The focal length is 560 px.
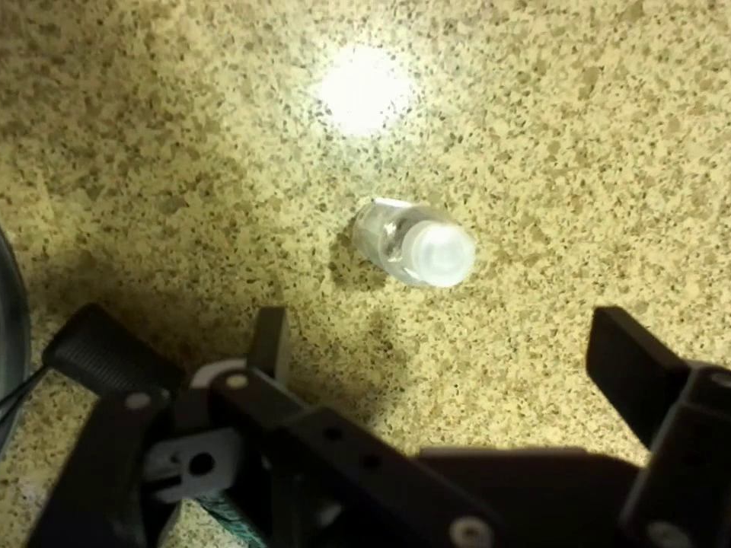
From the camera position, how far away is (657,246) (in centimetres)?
33.4

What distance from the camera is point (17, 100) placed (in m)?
0.256

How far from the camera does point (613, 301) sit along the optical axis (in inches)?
13.14

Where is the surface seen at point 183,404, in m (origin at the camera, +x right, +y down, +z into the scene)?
(-0.038, 0.027, 0.114)

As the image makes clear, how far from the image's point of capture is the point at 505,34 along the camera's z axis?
0.973ft

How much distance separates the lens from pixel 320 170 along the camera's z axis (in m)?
0.289

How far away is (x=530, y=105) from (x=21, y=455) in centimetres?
32.6

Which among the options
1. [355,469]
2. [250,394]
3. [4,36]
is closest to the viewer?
[355,469]

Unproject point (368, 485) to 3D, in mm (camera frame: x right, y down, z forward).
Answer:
(0, 30, 80)

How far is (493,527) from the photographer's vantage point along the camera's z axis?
72 mm

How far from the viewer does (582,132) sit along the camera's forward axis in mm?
314

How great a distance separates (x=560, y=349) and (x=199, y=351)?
0.674 ft

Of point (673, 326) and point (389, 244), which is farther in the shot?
point (673, 326)

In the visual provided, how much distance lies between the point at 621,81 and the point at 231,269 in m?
0.235

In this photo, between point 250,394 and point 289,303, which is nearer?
point 250,394

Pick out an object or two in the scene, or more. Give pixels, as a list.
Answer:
- small clear bottle [414,243]

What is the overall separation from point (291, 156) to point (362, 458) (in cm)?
22.0

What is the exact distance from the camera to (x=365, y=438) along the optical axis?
0.299ft
